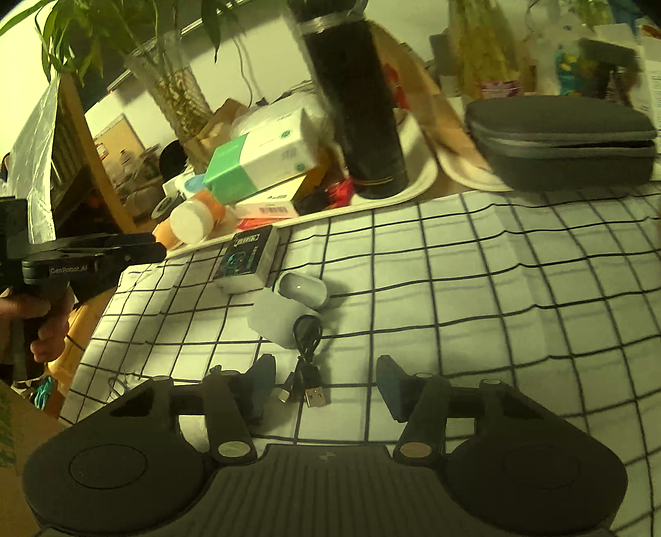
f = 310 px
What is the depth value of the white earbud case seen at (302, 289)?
The depth of the white earbud case seen at (302, 289) is 0.253 m.

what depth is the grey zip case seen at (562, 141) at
The grey zip case seen at (562, 141) is at a depth of 0.180 m.

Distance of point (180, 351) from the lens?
Looking through the camera, point (180, 351) is about 0.276 m away.

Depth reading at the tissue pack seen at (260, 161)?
In camera coordinates, the tissue pack seen at (260, 161) has a depth of 0.316 m.

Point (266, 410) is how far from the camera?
Relative to the camera, point (266, 410) sits at a depth of 0.208 m.

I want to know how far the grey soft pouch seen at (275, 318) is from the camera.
In this image, the depth of the grey soft pouch seen at (275, 318) is roughly 0.233 m.

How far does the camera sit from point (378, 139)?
Point (378, 139) sits 0.281 m from the camera.

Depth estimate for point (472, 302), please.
The depth of point (472, 302) is 0.206 m.

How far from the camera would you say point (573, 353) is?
The distance between the lens and point (573, 353) is 0.151 m.

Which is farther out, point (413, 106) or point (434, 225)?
Measured from the camera, the farther of point (413, 106) and point (434, 225) is point (413, 106).

